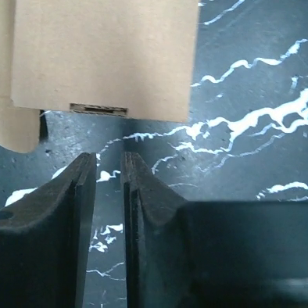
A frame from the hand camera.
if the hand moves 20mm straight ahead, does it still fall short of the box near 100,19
Yep
